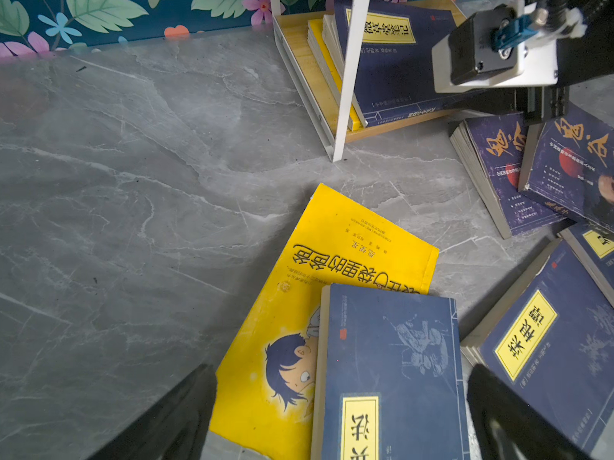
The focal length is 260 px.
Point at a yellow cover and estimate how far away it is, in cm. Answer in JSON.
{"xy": [346, 246], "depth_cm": 25.3}
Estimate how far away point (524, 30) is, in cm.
15.5
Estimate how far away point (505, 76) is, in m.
0.171
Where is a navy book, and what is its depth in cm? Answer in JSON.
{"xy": [390, 400], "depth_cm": 19.9}
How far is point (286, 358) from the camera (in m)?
0.208
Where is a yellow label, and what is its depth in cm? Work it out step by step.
Pixel: (538, 315)
Endpoints: (512, 326), (538, 344)
Apparent size = √((538 - 512)² + (344 - 326)²) = 32 px
True size ≈ 3.2 cm
Depth = focal length × true size / apparent size = 260 × 3.2 / 32 = 26.0 cm
